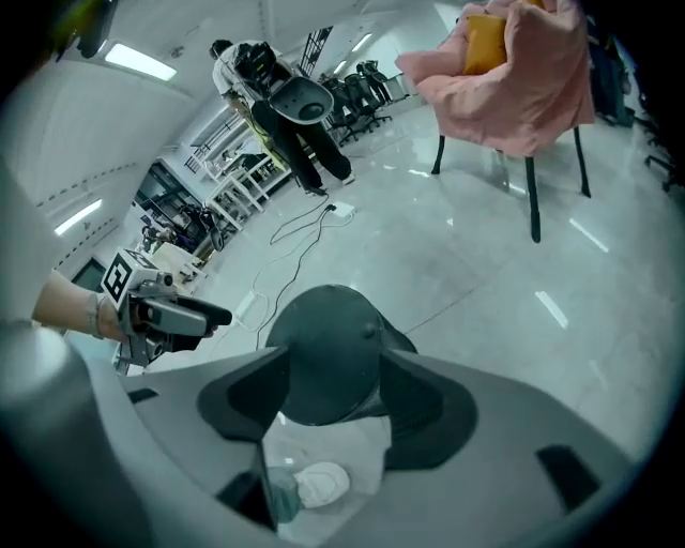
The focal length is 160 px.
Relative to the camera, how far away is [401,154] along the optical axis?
3.489 feet

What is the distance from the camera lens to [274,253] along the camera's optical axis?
1105 millimetres

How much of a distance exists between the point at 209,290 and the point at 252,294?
3.749ft

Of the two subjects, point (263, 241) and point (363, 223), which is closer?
point (363, 223)

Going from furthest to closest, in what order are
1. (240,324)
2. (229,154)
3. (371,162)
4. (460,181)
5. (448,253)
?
1. (229,154)
2. (371,162)
3. (240,324)
4. (460,181)
5. (448,253)

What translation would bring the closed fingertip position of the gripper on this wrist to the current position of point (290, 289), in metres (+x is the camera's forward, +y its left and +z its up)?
(0.644, 0.193, -0.025)

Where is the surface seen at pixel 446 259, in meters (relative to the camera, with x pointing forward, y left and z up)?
(0.432, -0.347, 0.041)

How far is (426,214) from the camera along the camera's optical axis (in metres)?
0.576

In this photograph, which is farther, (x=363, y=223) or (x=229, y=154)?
(x=229, y=154)

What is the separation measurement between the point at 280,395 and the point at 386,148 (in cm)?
191.6

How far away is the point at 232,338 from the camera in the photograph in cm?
76.7

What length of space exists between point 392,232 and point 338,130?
3.137 m

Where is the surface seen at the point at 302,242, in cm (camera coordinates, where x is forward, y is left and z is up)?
(97.0, 18.6, 18.8)

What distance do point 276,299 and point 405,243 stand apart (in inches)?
24.56

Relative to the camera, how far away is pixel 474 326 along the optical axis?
0.976 feet

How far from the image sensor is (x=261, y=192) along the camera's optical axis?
2.732 m

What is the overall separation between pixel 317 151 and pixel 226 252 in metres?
1.944

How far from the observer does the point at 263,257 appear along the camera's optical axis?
1163mm

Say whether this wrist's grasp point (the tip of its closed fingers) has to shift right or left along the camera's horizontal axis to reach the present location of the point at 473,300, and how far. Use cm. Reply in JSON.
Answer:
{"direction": "right", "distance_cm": 36.2}

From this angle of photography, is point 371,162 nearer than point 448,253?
No

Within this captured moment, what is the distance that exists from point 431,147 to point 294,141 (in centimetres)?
102.1

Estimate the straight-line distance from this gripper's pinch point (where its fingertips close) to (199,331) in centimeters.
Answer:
15.9

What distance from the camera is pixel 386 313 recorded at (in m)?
0.444

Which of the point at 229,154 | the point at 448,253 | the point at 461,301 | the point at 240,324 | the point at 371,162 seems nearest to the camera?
the point at 461,301

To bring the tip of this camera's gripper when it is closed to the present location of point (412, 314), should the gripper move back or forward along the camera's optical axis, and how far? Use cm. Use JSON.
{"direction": "forward", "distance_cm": 29.5}

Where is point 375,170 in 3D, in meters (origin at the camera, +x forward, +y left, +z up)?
(1.093, -0.323, 0.781)

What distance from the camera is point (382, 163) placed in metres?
1.126
